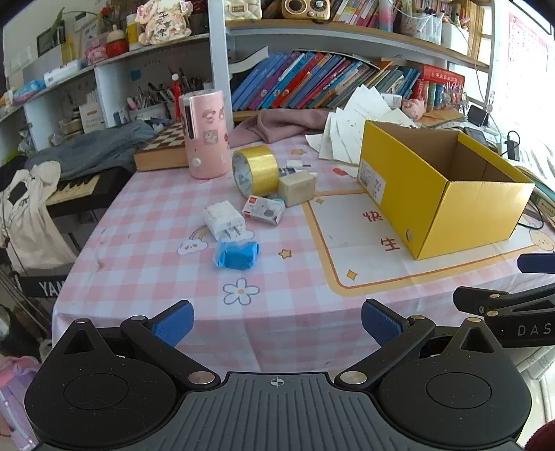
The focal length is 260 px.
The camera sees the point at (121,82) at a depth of 69.1 centimeters.
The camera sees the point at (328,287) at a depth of 27.7 centimeters.
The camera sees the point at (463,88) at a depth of 69.1 centimeters.
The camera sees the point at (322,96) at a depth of 71.5 centimeters.
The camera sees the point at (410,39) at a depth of 51.9 centimeters.
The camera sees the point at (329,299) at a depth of 26.4 centimeters.
